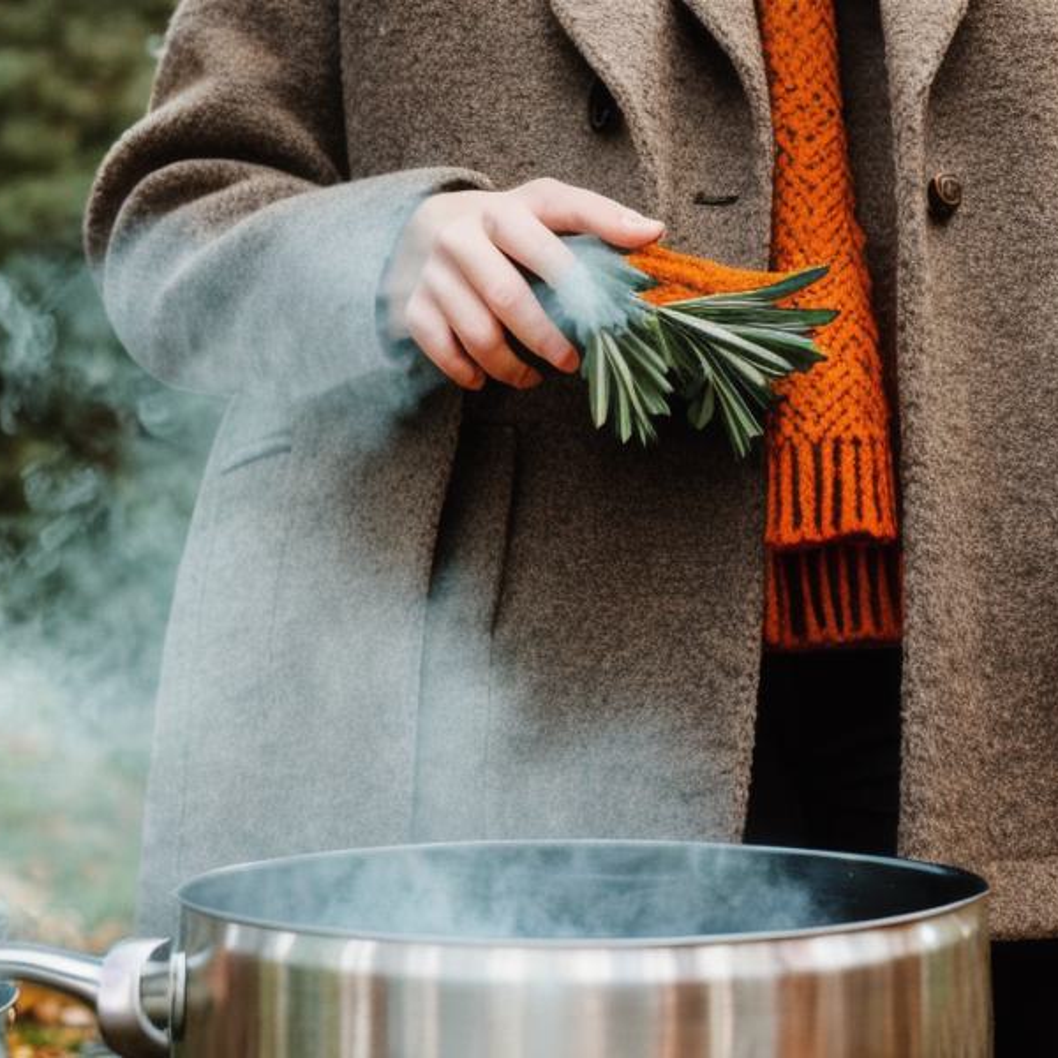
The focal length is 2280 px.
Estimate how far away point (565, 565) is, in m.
1.12
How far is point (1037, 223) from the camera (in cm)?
112.4
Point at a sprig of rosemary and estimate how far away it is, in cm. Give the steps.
Location: (679, 346)
Edge pixels: (543, 307), (819, 362)
Apparent size = sqrt((819 - 543)**2 + (362 - 307)**2) = 281 px
Actual size ~ 12.4 cm
Depth = focal length * actual size / apparent size = 2280 * 12.4 / 281 = 100.6 cm
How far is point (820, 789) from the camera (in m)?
1.19
